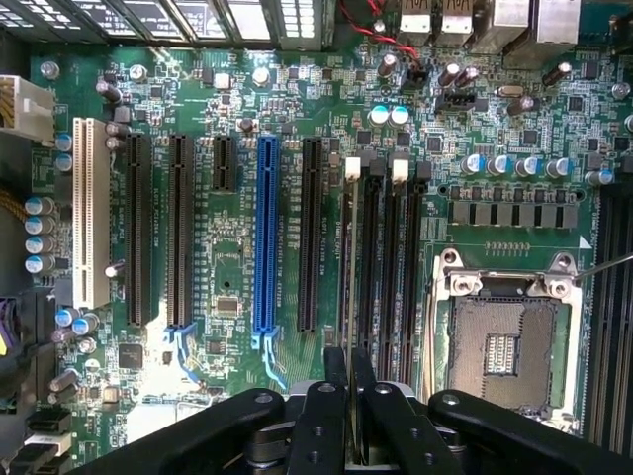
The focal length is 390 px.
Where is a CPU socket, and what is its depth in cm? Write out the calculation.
Position in the image: (504, 346)
Endpoints: (426, 330), (579, 340)
Span in pixels = √((579 − 426)² + (340 − 330)²) = 153 px
Real span ≈ 7.8 cm
Depth = focal length × real span / span in pixels = 390 × 7.8 / 153 = 19.9 cm
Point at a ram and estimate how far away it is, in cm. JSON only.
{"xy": [347, 298], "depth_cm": 19.0}
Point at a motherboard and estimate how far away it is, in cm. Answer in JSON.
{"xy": [246, 120], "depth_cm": 18.3}
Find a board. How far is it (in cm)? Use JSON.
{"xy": [238, 256], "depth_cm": 19.0}
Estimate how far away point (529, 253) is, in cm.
18.8
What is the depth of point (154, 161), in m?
0.187
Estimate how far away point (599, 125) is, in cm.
18.5
